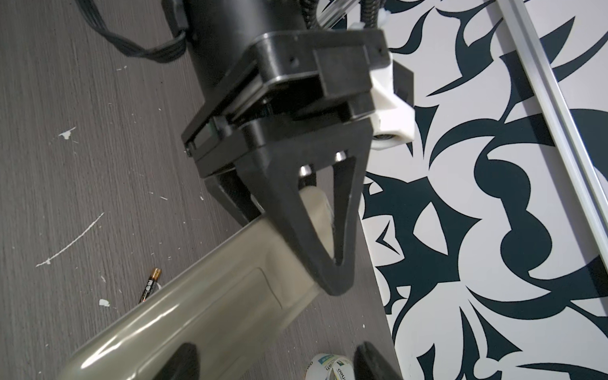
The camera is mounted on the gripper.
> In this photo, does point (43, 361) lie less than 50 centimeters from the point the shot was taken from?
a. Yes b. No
a
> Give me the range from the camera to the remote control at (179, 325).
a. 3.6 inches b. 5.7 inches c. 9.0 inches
a
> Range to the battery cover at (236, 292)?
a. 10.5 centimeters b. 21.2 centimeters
a
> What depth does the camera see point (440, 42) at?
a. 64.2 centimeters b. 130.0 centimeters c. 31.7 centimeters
a
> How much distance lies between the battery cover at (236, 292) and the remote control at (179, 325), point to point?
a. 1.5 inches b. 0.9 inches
b
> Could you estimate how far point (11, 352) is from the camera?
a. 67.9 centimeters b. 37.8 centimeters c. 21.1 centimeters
c
